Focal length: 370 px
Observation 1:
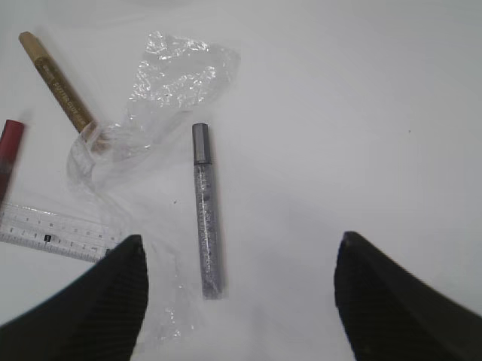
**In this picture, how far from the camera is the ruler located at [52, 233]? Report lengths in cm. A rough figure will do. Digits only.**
29

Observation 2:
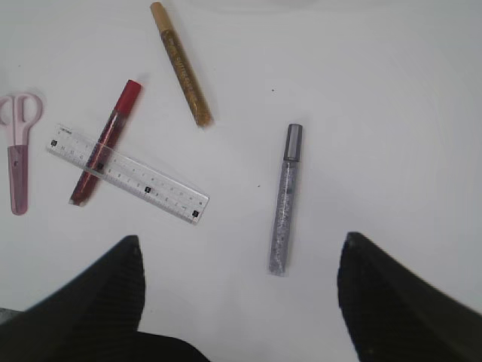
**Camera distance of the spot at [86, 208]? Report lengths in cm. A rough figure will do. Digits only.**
36

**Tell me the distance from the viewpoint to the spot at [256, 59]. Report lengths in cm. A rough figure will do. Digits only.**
34

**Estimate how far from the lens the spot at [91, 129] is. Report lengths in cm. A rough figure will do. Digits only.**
37

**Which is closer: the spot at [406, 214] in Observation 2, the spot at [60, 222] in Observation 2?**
spot at [406, 214] in Observation 2

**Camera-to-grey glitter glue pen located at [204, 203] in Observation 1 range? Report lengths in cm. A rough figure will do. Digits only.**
27

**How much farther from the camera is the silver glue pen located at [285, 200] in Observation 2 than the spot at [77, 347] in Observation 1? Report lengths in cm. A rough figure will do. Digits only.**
24

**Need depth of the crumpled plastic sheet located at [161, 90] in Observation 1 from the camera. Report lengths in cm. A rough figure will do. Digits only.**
30

